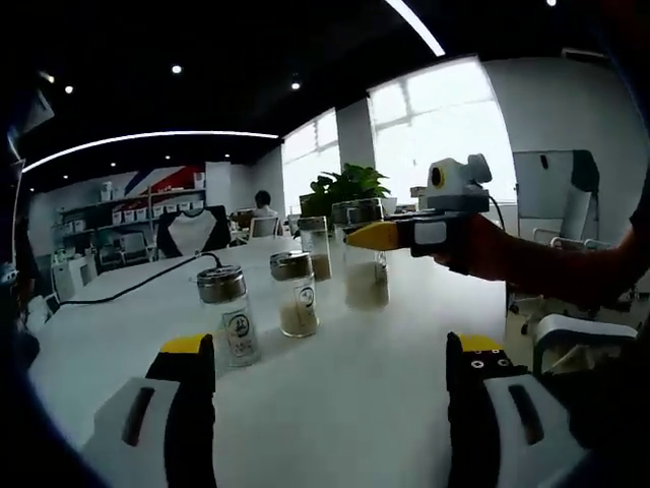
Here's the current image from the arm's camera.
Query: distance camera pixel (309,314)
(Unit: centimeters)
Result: 21.4 cm
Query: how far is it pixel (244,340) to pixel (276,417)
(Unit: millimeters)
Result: 76 mm
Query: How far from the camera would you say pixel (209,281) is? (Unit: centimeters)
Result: 14.9 cm
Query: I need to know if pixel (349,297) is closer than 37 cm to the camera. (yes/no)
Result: yes
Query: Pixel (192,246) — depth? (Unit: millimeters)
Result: 1005 mm
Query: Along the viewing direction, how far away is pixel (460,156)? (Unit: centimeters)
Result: 187.0 cm
